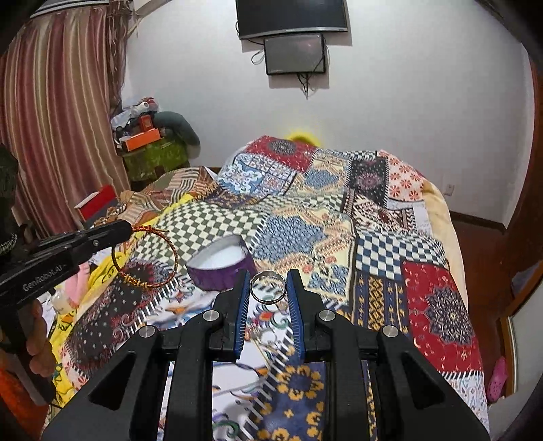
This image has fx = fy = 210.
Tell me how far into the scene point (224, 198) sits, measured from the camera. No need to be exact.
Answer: That's 52 centimeters.
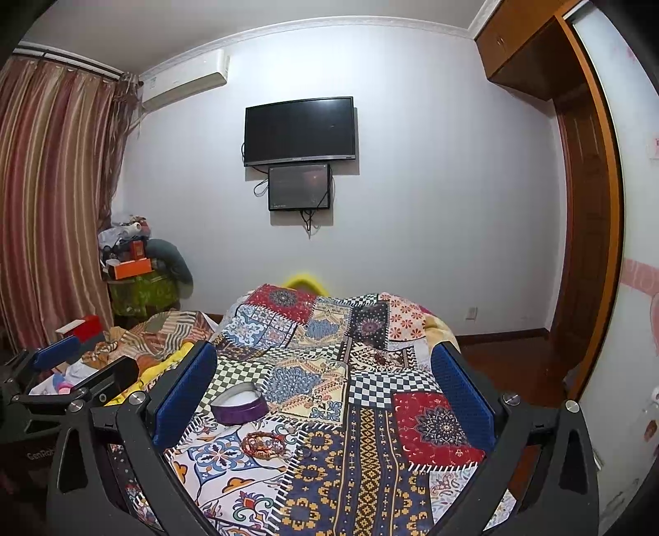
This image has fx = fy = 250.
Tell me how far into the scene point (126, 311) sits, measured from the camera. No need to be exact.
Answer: That's 145 centimeters.
